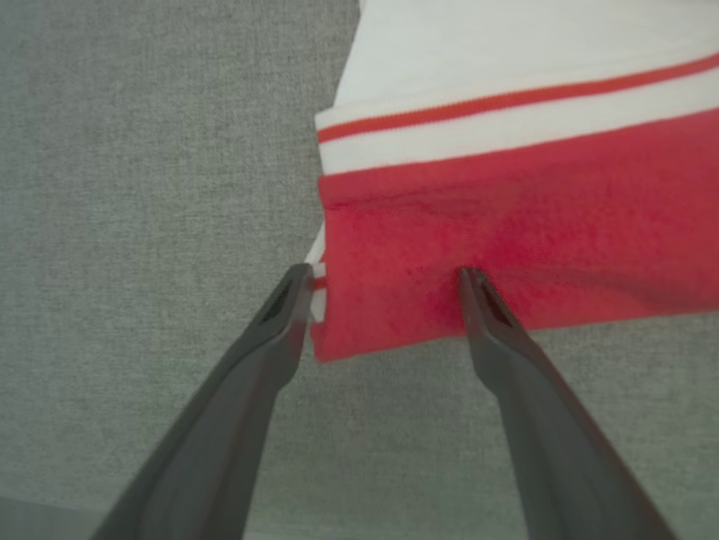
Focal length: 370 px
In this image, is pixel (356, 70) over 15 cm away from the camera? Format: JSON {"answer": false}
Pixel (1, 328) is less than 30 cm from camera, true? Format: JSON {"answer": true}
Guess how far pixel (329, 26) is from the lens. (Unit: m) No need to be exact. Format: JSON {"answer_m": 0.11}
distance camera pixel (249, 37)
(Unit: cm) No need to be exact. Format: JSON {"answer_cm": 11}
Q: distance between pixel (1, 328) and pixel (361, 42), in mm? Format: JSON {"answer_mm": 170}
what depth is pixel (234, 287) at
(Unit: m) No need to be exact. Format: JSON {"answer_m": 0.12}
